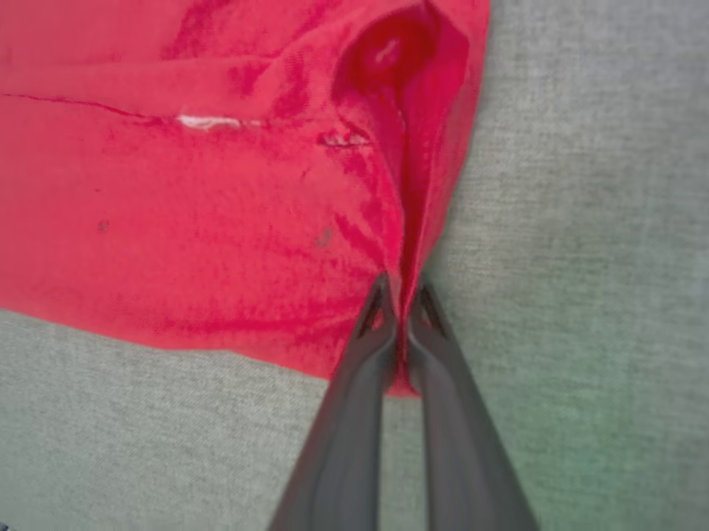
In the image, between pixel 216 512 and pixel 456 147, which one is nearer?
pixel 456 147

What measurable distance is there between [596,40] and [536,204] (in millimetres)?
43

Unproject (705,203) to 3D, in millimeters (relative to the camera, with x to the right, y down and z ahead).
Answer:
(82, -14, 74)

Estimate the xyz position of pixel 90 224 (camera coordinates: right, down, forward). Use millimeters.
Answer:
(-88, -14, 129)

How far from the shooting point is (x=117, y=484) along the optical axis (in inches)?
5.55

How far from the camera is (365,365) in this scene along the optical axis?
0.241 ft

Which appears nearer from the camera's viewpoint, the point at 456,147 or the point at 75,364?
the point at 456,147

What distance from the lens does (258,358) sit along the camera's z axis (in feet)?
0.370

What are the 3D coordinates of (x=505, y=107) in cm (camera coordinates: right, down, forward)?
(3.8, -4.0, 8.7)

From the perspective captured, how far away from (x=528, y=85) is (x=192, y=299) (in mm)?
114

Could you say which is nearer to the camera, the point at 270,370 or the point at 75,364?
the point at 270,370

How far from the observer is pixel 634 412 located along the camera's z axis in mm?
81

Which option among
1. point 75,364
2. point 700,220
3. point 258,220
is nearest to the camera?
point 700,220

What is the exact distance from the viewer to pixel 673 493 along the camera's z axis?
0.259ft

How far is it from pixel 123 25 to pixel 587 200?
0.495ft

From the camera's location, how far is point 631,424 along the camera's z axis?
0.081 meters

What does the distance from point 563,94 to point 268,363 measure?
109mm

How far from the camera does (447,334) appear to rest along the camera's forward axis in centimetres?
7.8

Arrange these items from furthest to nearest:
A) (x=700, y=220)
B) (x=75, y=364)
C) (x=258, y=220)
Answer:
(x=75, y=364), (x=258, y=220), (x=700, y=220)

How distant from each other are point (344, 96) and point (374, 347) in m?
0.065

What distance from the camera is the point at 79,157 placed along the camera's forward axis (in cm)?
12.8

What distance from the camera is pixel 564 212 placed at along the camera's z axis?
83 mm

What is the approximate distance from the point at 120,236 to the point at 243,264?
0.150 feet
